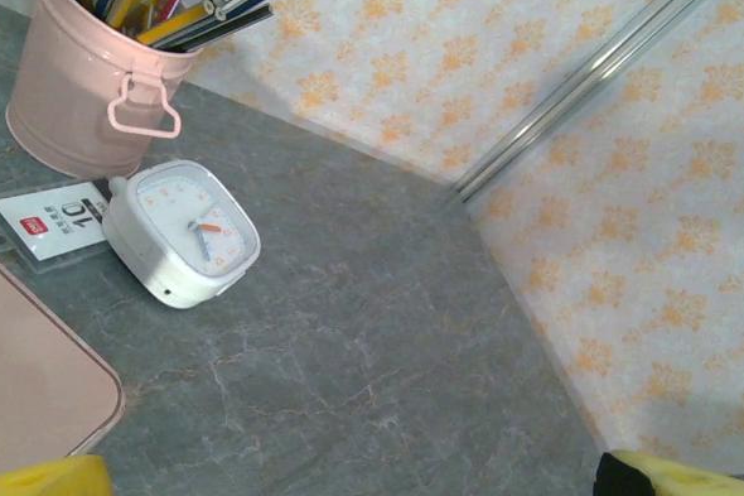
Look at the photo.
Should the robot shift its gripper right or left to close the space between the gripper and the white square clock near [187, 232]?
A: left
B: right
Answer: A: left
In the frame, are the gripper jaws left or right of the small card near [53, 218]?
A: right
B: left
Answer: A: right
